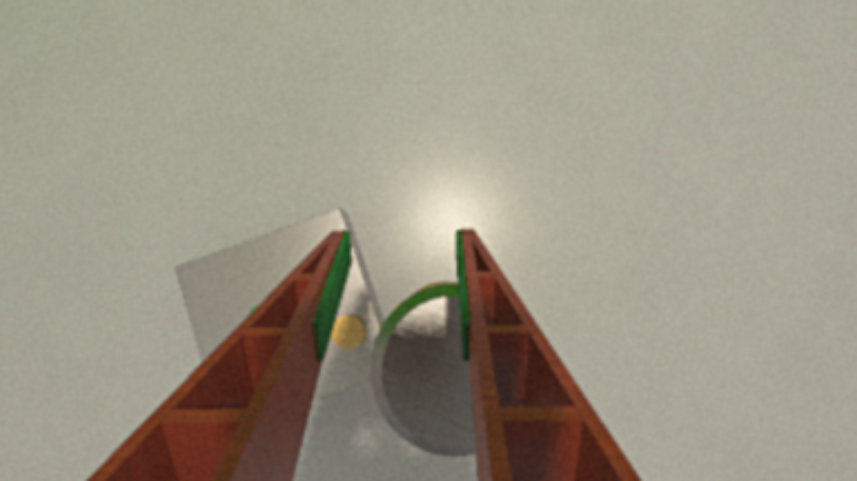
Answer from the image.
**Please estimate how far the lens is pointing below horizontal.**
roughly 86°

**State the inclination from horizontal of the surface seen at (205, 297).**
roughly 0°

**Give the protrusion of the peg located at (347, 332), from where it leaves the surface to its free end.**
roughly 9 millimeters

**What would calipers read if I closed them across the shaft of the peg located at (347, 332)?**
roughly 16 millimeters

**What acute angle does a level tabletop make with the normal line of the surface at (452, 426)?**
roughly 90°

